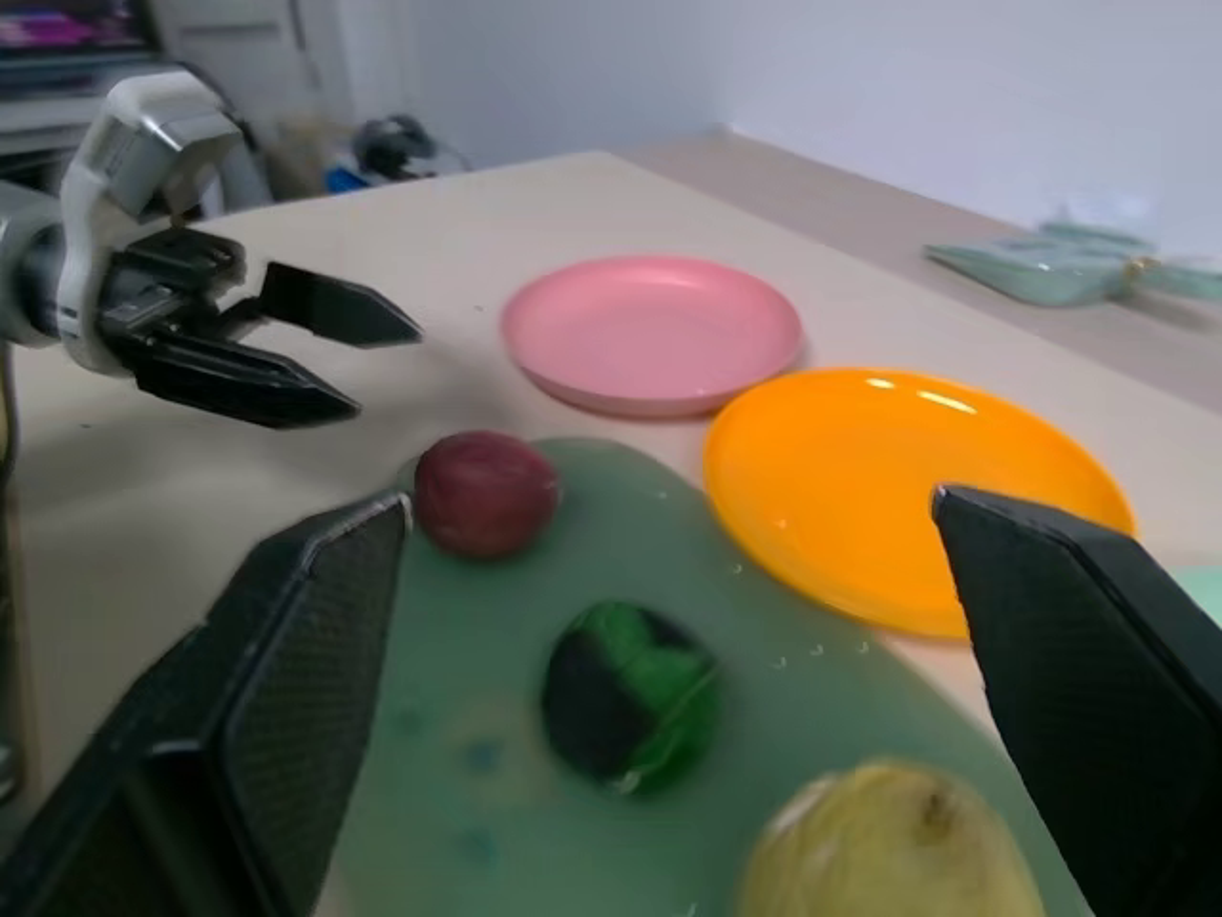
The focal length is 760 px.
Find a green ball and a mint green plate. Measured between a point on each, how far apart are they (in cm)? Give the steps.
Green ball: at (631, 686), depth ≈ 22.7 cm
Mint green plate: at (468, 822), depth ≈ 24.7 cm
Difference in the image plane ≈ 7.3 cm
Depth difference = 24.7 − 22.7 = 2.0 cm
Distance = √(difference in the image plane² + depth difference²) = √(7.3² + 2.0²) = 7.6 cm
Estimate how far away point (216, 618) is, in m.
0.065
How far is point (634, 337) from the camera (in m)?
0.505
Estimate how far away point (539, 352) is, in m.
0.491
